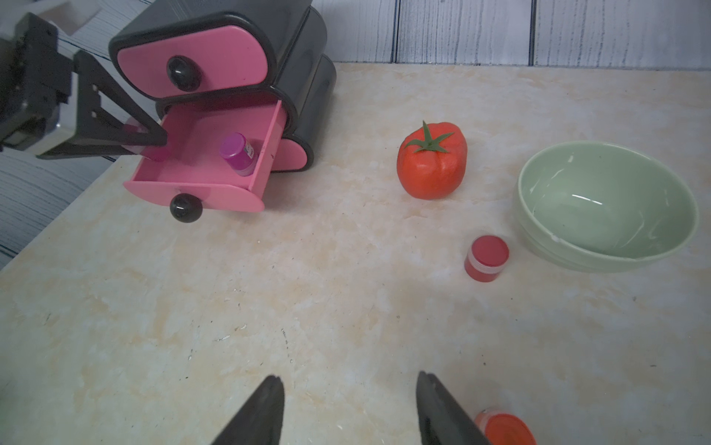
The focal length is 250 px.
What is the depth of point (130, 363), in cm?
28.0
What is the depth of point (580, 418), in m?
0.18
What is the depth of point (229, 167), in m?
0.30
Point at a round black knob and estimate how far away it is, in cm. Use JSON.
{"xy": [186, 204], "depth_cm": 26.6}
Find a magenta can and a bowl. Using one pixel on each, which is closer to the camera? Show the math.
Magenta can: pixel (238, 153), depth ~ 26.5 cm
Bowl: pixel (606, 210), depth ~ 23.0 cm
Depths: 23.0 < 26.5
Closer to the camera: bowl
